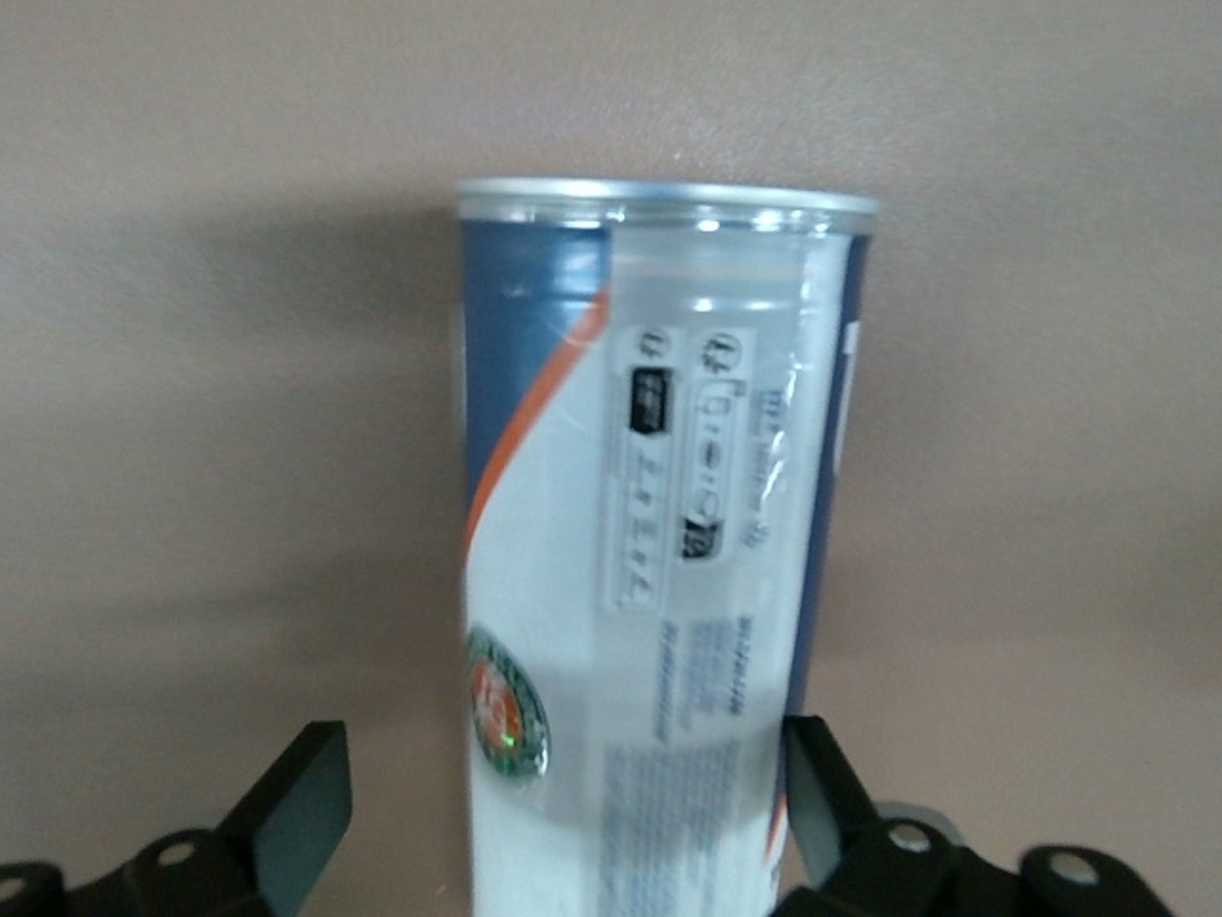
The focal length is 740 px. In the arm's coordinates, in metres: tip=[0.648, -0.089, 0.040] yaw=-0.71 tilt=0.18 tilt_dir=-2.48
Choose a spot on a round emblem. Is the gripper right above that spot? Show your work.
Round emblem: pixel (506, 705)
Spot straight below the gripper: (567, 730)
Gap right in the picture ≈ -0.008 m
Gap up in the picture ≈ 0.019 m
Picture right, in the arm's axes = (cos(yaw), sin(yaw)) = (cos(-0.71), sin(-0.71)) = (0.758, -0.652)
Picture up, in the arm's axes = (-sin(yaw), cos(yaw)) = (0.652, 0.758)
Move = gap right * picture right + gap up * picture up = -0.008 * (0.758, -0.652) + 0.019 * (0.652, 0.758) = (0.006, 0.020) m
Target = tip + move = (0.648, -0.089) + (0.006, 0.020) = (0.654, -0.069) m
Distance to move = sqrt(0.006^2 + 0.020^2) = 0.021 m
Lined up (within 0.02 m)? 0.021 >= 0.02, so no
